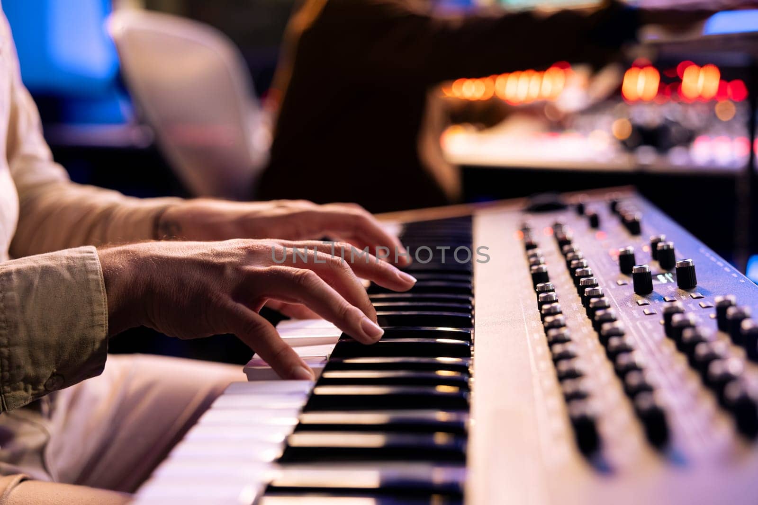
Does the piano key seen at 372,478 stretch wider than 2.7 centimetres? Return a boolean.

false

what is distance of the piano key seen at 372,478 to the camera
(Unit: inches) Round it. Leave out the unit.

16

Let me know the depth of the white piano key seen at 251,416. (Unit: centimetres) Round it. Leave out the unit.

45

